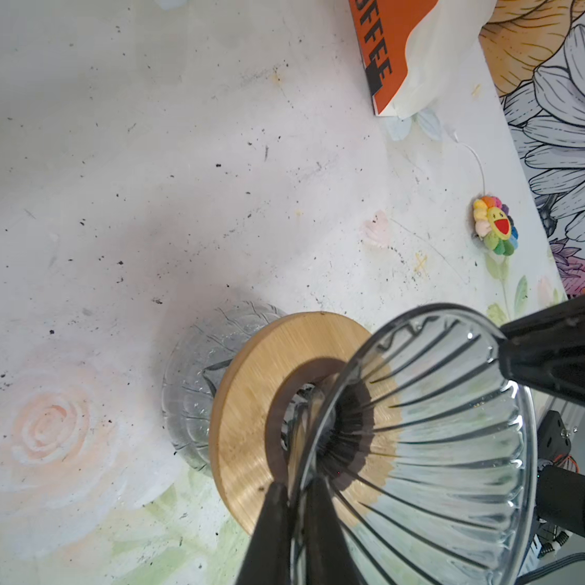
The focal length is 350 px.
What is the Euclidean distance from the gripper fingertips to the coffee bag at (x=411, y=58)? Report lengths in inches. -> 12.5 inches.
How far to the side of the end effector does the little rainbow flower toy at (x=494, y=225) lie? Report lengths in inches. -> 9.0 inches right.
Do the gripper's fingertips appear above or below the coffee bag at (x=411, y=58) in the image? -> Below.
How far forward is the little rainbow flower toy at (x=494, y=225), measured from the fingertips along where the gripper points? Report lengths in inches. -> 13.1 inches.
